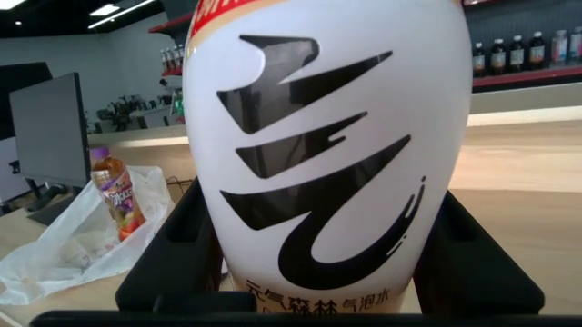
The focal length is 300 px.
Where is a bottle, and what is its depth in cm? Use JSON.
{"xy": [110, 173], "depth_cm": 57.6}
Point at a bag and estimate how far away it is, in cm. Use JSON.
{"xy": [77, 254], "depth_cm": 63.7}
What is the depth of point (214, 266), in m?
0.09
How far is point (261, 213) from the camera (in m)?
0.07
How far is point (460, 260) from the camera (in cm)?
7.3
